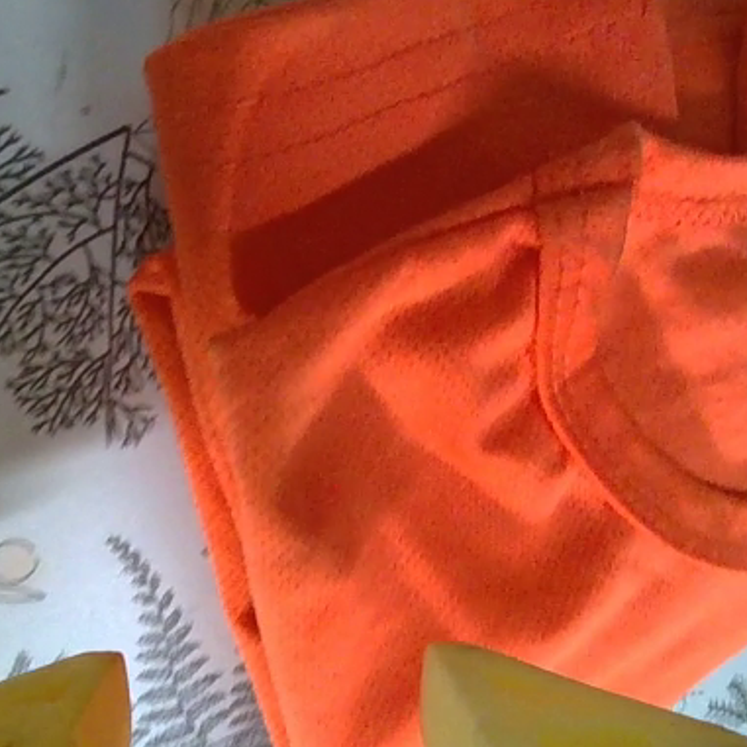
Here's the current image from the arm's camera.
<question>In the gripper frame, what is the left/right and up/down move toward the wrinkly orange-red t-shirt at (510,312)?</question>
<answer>It's 3.5 cm to the right and 3.5 cm up.</answer>
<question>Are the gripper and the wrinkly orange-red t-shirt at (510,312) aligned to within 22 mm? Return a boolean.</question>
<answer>False</answer>
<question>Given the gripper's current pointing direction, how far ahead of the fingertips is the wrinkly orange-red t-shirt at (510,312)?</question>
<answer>Estimated 3.9 cm.</answer>
